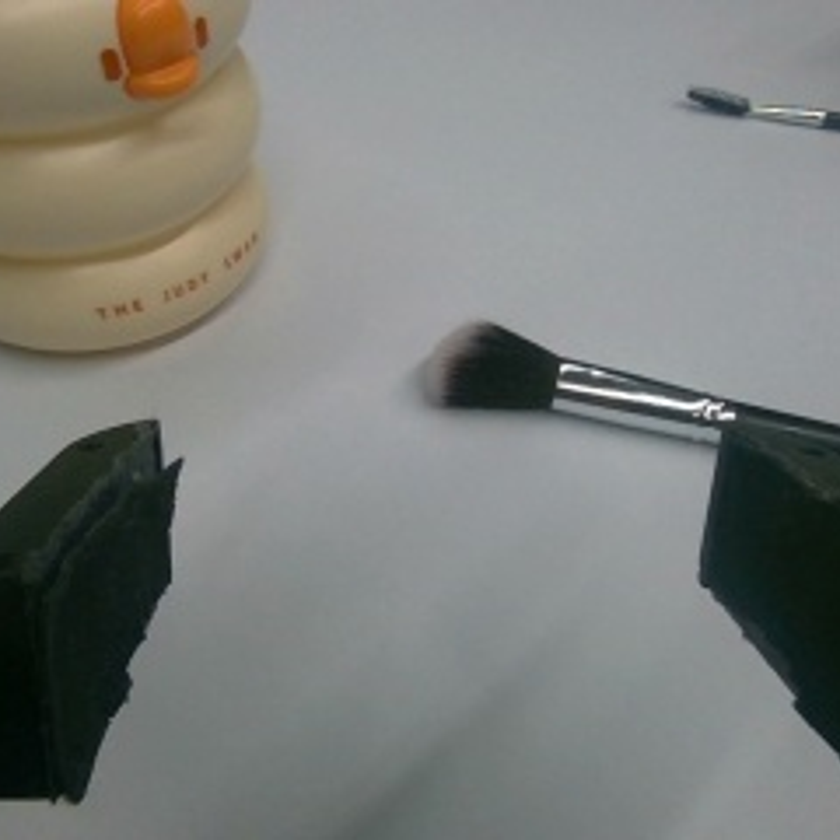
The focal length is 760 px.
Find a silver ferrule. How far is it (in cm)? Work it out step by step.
Location: (603, 393)
Edge pixels: (556, 384), (730, 422)
Size in pixels = sqrt((730 - 556)**2 + (422 - 384)**2) = 178 px
Real size ~ 4.7 cm
Depth = focal length * real size / size in pixels = 760 * 4.7 / 178 = 20.1 cm
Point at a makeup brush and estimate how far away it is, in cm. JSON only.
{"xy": [491, 372], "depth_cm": 20.5}
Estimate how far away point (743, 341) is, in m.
0.233
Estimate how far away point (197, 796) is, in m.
0.146
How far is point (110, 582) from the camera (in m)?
0.078
